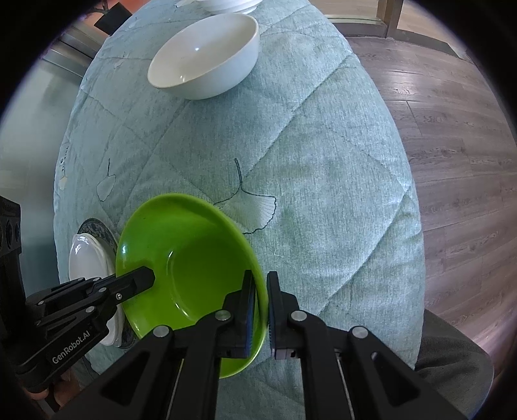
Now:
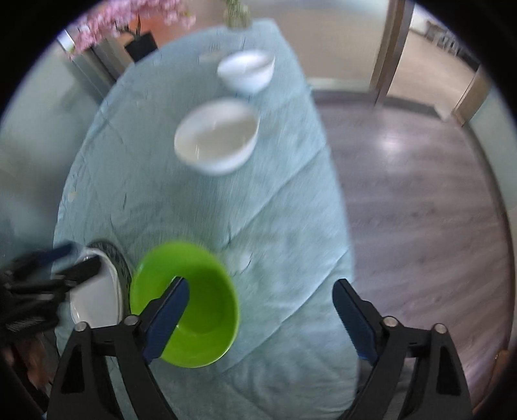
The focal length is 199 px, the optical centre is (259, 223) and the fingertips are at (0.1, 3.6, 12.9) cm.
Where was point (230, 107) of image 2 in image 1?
[216, 20]
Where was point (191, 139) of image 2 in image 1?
[171, 67]
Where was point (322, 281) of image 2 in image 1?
[386, 231]
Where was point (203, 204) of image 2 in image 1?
[198, 140]
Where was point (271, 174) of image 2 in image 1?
[288, 85]
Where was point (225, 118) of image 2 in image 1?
[212, 35]
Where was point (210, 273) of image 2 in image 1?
[214, 234]
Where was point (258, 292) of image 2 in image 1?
[293, 255]
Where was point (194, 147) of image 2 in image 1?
[177, 77]
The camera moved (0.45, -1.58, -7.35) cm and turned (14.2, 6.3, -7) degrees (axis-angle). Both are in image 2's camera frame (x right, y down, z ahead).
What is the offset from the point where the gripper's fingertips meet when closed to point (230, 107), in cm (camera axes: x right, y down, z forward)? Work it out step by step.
Same point in image 1: (216, 20)
Lens distortion: too large to triangulate
Estimated depth: about 23.4 cm
Right of the camera: about -4.0 cm
Down from the camera: about -15.6 cm
From the fingertips = (right, down, depth) - fingertips = (-4.0, -15.6, 23.4) - (0.1, 3.6, 12.9) = (-4.1, -19.2, 10.5) cm
Between the fingers? no
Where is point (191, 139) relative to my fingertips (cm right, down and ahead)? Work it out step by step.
Same point in image 1: (171, 67)
Lens distortion: too large to triangulate
Estimated depth: about 24.4 cm
Right of the camera: about -9.4 cm
Down from the camera: about -11.5 cm
From the fingertips = (right, down, depth) - fingertips = (-9.4, -11.5, 24.4) - (0.1, 3.6, 12.9) = (-9.5, -15.1, 11.5) cm
Between the fingers? no
